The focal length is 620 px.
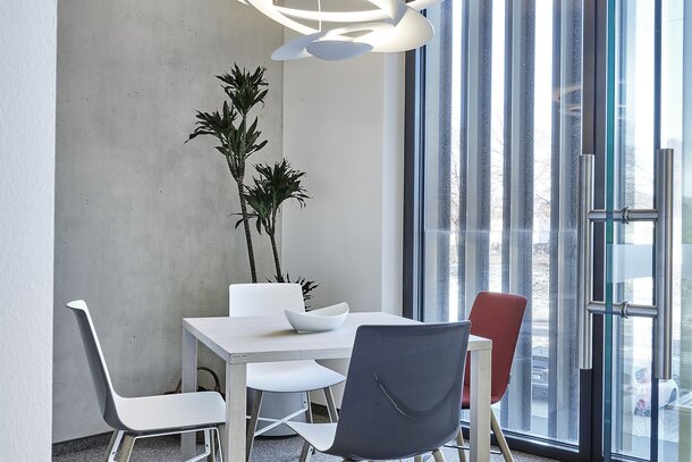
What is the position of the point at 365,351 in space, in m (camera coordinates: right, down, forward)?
(0.06, 0.35, 1.82)

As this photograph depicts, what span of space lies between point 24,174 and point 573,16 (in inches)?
123

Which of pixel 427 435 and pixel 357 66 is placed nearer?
pixel 427 435

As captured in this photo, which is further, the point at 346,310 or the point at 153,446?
the point at 153,446

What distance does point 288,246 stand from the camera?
4336 mm

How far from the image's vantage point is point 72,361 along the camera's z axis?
10.7 feet

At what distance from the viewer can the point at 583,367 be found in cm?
119

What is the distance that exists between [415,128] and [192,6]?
1.58 m

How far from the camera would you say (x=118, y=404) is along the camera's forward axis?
2.37 m

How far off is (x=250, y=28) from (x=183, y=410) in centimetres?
268

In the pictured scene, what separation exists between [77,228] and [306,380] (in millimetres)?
1492

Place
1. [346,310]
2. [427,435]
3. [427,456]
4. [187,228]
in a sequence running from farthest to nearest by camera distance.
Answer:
[187,228] > [427,456] > [346,310] > [427,435]

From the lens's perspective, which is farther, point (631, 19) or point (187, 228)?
point (187, 228)

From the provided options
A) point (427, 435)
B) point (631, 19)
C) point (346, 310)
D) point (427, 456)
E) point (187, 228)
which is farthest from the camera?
point (187, 228)

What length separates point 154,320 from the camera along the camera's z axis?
11.9 ft

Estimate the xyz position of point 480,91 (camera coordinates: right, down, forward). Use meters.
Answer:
(0.77, -0.80, 3.56)

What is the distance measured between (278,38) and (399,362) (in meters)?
3.09

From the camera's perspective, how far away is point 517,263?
339 cm

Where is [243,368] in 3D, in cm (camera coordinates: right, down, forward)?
(-33, 44, 198)

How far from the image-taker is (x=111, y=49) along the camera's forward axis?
3.46 m

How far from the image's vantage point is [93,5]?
11.1ft

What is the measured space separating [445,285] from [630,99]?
267 cm

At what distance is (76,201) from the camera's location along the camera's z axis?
3.31 meters
